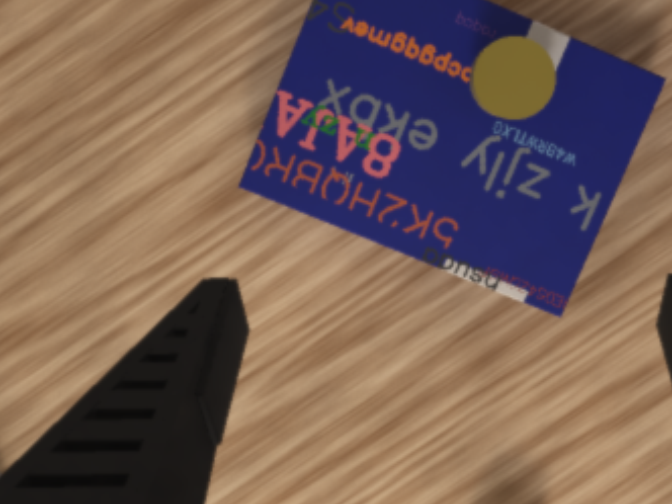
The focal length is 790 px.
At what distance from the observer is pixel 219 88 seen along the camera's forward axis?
297 mm

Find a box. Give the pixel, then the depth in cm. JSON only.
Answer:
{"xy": [424, 136], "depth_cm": 27.0}

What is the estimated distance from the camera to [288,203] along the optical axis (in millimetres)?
279

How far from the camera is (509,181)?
269 millimetres

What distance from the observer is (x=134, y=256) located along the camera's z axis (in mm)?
313

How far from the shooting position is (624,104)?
0.260 metres

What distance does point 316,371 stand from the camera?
31.5 centimetres

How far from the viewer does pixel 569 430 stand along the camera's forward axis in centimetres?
30.9

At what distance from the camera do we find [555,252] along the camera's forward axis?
27.2 centimetres

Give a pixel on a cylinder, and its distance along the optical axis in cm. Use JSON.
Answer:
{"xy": [513, 77], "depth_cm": 24.1}
